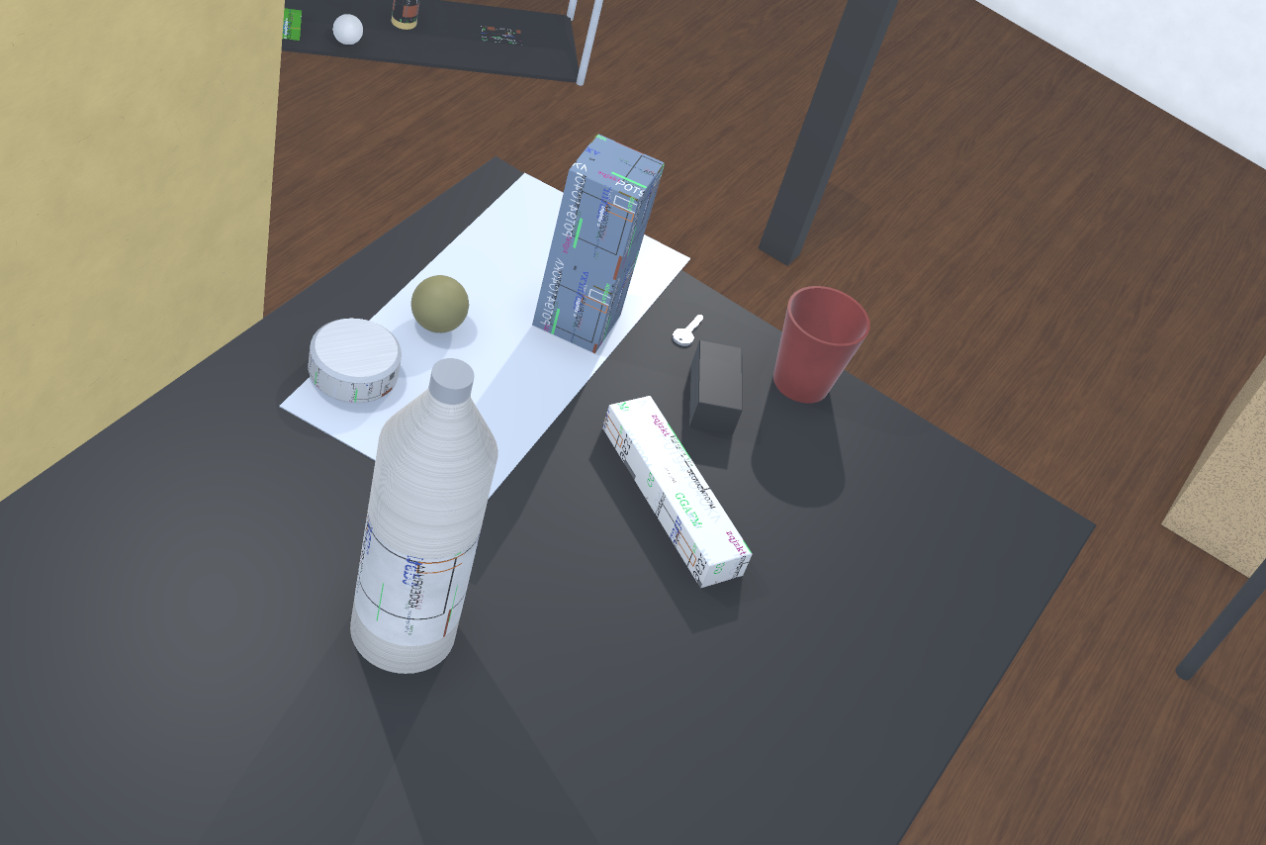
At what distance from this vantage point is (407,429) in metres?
1.142

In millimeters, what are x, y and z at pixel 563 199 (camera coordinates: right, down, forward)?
(-65, -209, 1502)

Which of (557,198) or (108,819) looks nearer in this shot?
(108,819)

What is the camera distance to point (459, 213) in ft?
5.631

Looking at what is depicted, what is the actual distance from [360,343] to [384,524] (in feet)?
1.157

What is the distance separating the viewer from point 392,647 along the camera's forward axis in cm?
128.7

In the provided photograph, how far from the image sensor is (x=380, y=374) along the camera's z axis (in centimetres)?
148.4

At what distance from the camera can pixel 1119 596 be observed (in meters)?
2.689

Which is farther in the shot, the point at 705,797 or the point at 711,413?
the point at 711,413

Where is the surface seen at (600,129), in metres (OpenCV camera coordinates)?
(-0.065, -0.596, 3.255)

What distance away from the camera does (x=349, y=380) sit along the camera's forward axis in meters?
1.473

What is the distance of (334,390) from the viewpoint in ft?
4.870

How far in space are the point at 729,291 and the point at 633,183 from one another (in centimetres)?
152.8

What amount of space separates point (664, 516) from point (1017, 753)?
3.852ft

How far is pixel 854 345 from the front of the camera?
156.7 centimetres

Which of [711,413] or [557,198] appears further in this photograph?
[557,198]

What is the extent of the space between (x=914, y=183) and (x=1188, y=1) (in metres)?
0.843
